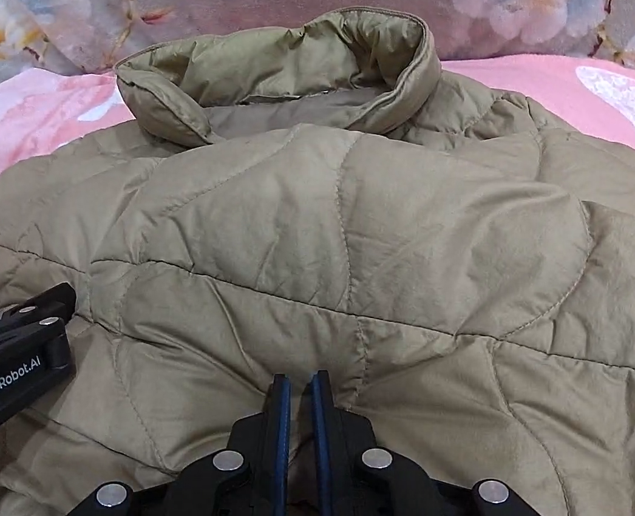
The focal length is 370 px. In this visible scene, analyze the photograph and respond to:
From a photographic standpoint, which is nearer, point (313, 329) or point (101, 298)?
point (313, 329)

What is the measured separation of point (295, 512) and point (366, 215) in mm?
92

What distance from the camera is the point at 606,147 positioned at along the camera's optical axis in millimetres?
165

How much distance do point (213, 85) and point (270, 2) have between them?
162 mm

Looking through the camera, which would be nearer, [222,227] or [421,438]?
[421,438]

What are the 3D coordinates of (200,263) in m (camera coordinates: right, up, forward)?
(-0.041, -0.002, 0.129)

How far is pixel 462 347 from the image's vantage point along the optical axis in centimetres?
10.3

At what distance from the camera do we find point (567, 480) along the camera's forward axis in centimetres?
7.5

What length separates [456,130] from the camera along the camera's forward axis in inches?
8.19

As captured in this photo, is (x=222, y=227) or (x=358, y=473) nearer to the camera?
(x=358, y=473)

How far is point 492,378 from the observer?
0.312 ft

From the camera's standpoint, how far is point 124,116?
338mm

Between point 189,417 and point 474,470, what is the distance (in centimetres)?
8.6

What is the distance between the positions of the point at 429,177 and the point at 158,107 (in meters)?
0.162

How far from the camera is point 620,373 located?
0.090 meters

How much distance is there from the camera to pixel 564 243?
11.2 centimetres

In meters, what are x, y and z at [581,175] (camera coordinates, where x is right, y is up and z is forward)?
(0.123, 0.041, 0.142)
